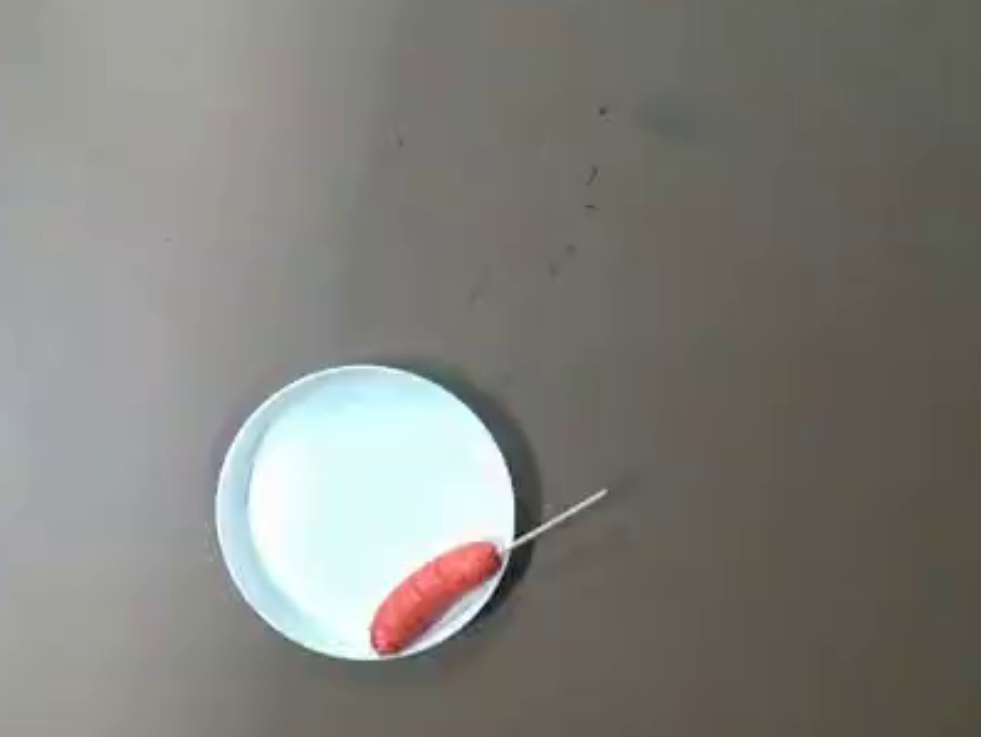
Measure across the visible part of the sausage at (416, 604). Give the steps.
Physical size ≈ 9.5 cm
Edge pixels: (372, 642), (491, 542)
Size in the image = √((491 - 372)² + (642 - 542)²) = 155 px
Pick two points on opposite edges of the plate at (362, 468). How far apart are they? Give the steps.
Physical size ≈ 18.1 cm
Edge pixels: (252, 605), (458, 399)
Size in the image = √((458 - 252)² + (605 - 399)²) = 291 px
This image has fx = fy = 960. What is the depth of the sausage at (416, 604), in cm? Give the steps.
Depth = focal length × physical size / size in the image = 960 × 9.5 / 155 = 58.8 cm
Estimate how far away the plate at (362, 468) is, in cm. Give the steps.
Depth = focal length × physical size / size in the image = 960 × 18.1 / 291 = 59.7 cm
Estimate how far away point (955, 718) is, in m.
0.599
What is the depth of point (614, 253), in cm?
57.5
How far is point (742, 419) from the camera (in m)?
0.584
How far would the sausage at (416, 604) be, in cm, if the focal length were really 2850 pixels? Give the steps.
Depth = focal length × physical size / size in the image = 2850 × 9.5 / 155 = 174.7 cm
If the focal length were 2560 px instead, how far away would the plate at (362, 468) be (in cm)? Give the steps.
Depth = focal length × physical size / size in the image = 2560 × 18.1 / 291 = 159.2 cm
